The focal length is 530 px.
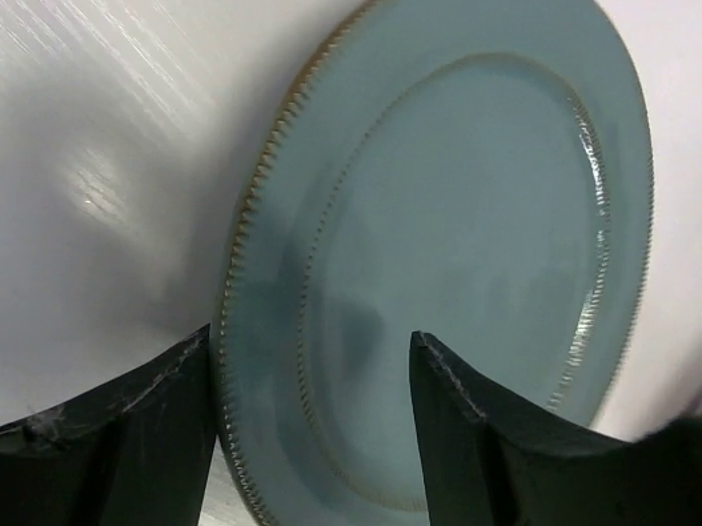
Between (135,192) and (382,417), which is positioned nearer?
(135,192)

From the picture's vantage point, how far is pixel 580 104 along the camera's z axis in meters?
0.210

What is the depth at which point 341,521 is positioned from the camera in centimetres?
16.8

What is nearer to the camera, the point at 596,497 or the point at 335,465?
the point at 596,497

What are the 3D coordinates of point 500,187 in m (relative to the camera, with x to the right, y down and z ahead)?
(0.056, -0.028, 0.199)

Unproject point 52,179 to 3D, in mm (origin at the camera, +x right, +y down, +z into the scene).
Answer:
(-74, -21, 127)

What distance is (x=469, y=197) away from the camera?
0.628 ft

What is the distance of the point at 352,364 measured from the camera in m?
0.165

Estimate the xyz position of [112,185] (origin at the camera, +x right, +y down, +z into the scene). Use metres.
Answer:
(-0.062, -0.020, 0.135)

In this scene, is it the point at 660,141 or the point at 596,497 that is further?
the point at 660,141

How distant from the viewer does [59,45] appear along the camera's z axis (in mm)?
123

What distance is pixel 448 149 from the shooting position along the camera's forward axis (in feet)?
0.591

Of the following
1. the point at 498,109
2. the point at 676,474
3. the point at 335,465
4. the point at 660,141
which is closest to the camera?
the point at 676,474

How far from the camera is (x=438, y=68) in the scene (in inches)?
6.56

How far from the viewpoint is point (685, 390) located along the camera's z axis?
0.347 metres

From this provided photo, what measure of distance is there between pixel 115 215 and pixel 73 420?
0.233 ft

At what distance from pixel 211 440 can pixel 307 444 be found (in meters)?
0.034

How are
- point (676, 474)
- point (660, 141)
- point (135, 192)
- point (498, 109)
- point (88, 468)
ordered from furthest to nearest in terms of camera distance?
point (660, 141)
point (498, 109)
point (135, 192)
point (88, 468)
point (676, 474)

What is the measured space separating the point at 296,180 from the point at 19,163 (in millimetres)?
67

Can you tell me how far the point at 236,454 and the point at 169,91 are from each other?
97mm

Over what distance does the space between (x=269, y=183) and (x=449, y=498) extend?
0.087 m

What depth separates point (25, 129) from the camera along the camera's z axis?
12.2 cm

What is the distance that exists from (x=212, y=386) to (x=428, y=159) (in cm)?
10.0
